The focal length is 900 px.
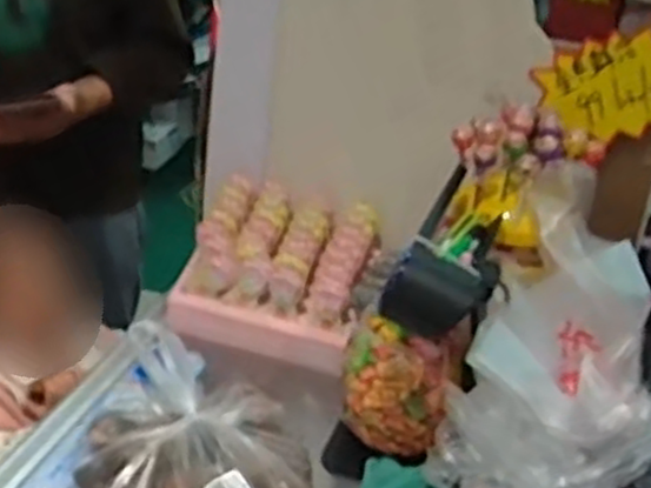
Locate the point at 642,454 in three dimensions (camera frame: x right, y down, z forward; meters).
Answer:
(0.266, 0.178, 0.763)

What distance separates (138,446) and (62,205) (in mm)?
505

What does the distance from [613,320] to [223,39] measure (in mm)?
597

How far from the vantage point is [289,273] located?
3.554ft

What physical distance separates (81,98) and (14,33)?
0.380 feet

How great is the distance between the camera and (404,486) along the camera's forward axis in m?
0.864

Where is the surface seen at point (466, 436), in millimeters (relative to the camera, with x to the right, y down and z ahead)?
(127, 174, 809)

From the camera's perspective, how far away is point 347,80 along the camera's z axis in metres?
1.150

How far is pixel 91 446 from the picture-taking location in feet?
2.988

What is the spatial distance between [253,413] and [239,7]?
512mm

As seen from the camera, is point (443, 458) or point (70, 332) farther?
point (70, 332)

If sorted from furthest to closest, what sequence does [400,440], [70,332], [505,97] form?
[70,332] → [505,97] → [400,440]

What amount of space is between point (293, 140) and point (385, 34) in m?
0.177

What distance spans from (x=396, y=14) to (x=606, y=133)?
29.4 cm

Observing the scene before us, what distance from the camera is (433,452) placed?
33.02 inches

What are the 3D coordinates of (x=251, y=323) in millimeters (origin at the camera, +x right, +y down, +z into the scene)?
(-91, 98, 1091)

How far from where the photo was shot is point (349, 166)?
1.161 metres

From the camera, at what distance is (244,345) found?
1.100 metres

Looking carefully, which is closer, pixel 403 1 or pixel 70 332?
pixel 403 1

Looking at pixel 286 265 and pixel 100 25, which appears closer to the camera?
pixel 286 265

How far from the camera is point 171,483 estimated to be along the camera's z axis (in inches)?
32.02

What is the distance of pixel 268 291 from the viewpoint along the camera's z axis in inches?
42.61

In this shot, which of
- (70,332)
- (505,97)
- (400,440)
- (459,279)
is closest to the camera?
(459,279)
